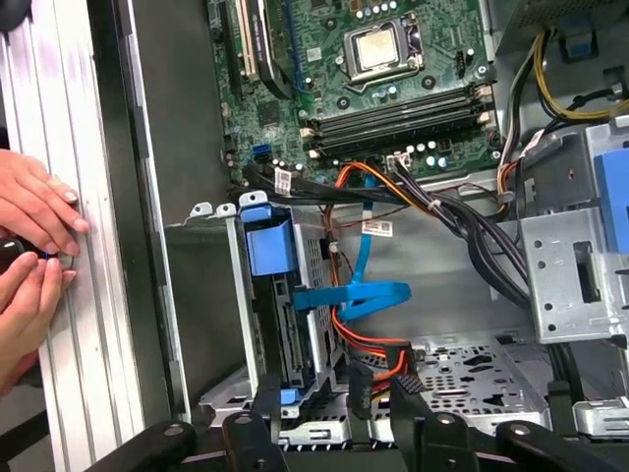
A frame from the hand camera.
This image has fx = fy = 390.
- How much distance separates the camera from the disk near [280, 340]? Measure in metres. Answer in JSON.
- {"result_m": 0.228}
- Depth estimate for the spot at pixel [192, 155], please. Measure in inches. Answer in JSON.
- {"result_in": 12.0}
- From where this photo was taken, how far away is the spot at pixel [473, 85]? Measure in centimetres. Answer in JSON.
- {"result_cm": 31.4}
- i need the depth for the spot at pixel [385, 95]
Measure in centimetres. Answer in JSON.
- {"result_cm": 34.3}
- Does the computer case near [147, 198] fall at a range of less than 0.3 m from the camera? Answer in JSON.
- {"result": true}
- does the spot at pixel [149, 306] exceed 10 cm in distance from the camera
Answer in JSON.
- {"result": true}
